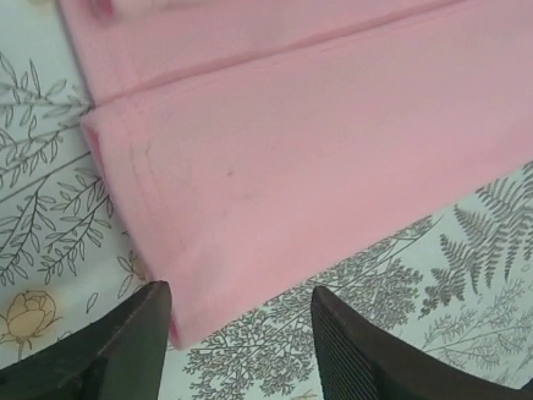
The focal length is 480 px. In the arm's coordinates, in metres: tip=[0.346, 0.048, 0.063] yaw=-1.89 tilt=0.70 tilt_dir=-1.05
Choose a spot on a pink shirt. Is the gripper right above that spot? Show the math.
Pink shirt: pixel (349, 171)
Where the gripper would land: (186, 250)
Error right in the image: about 0.081 m
Error up in the image: about 0.019 m
Image right, in the arm's axes = (cos(yaw), sin(yaw)) = (cos(-1.89), sin(-1.89)) = (-0.314, -0.949)
Image up, in the arm's axes = (-sin(yaw), cos(yaw)) = (0.949, -0.314)
Move = error right * image right + error up * image up = 0.081 * (-0.314, -0.949) + 0.019 * (0.949, -0.314) = (-0.007, -0.083) m
New position = tip + move = (0.346, 0.048) + (-0.007, -0.083) = (0.339, -0.035) m
Distance to move = sqrt((-0.007)^2 + (-0.083)^2) = 0.083 m
Lined up (within 0.02 m)? 0.083 >= 0.02, so no
